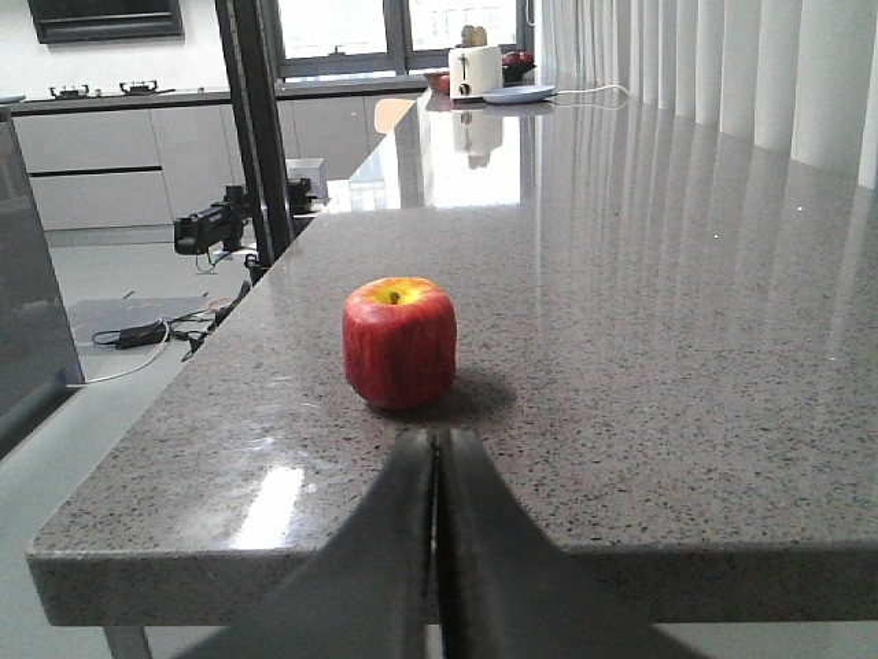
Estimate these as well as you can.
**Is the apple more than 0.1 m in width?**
No.

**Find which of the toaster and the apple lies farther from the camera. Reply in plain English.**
The toaster is the farther one.

